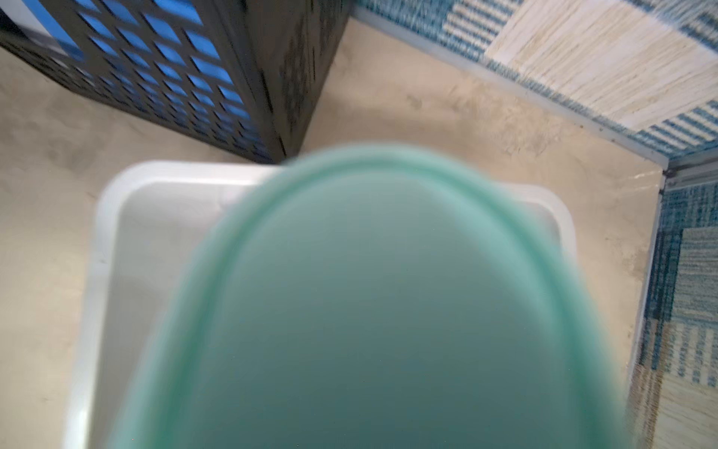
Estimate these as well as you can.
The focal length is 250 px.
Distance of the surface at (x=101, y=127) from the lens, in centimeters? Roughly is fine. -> 28 cm.
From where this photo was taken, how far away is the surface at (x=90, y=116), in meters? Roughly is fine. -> It's about 0.28 m away.
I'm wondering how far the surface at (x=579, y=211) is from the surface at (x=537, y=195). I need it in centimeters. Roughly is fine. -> Approximately 25 cm.
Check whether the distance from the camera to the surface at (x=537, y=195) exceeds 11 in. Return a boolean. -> False
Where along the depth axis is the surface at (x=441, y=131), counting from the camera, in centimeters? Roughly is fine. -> 33 cm, roughly.
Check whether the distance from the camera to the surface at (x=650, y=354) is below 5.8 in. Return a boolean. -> False
